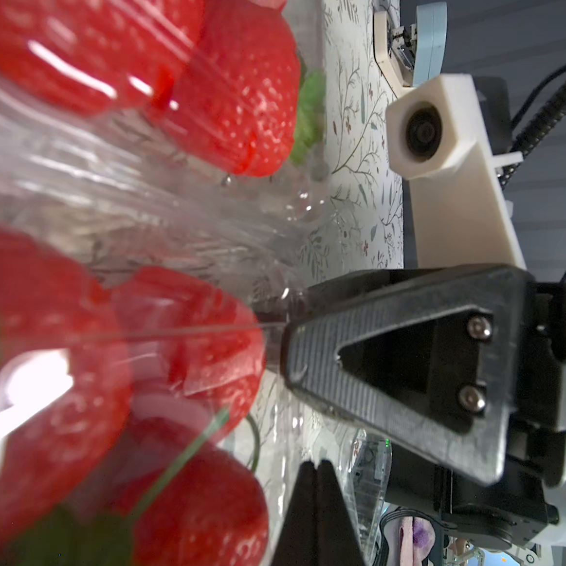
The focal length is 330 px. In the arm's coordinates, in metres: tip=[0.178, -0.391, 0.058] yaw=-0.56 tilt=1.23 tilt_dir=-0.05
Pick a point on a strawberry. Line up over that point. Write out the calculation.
Strawberry: pixel (92, 55)
Where the gripper would land: (194, 450)
Offset right in the image ~ -0.055 m
Offset up in the image ~ 0.085 m
Image right, in the arm's axes = (cos(yaw), sin(yaw)) = (cos(-0.56), sin(-0.56)) = (0.847, -0.531)
Image up, in the arm's axes = (-sin(yaw), cos(yaw)) = (0.531, 0.847)
Move = offset right * image right + offset up * image up = -0.055 * (0.847, -0.531) + 0.085 * (0.531, 0.847) = (-0.001, 0.101) m
Target = tip + move = (0.178, -0.391) + (-0.001, 0.101) = (0.177, -0.290) m
Distance to move = sqrt((-0.001)**2 + 0.101**2) = 0.101 m
Lined up before the move (within 0.02 m)? 0.101 >= 0.02, so no
